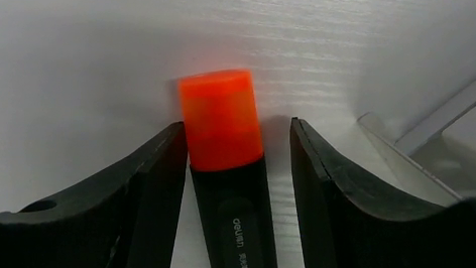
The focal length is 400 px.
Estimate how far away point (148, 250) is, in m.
0.096
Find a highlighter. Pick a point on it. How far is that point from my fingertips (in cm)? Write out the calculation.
Where the fingertips would meet: at (238, 130), depth: about 14.9 cm
Highlighter: at (217, 100), depth: about 13.2 cm
Ahead = object depth - fingertip depth = 13.2 - 14.9 = -1.7 cm
Right of the fingertips: about -0.6 cm
Down from the fingertips: about -1.2 cm
Distance = sqrt(ahead^2 + right^2 + down^2) = sqrt((-1.7)^2 + (-0.6)^2 + (-1.2)^2) = 2.2 cm
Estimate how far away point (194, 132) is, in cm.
13.4
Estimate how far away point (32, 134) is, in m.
0.144
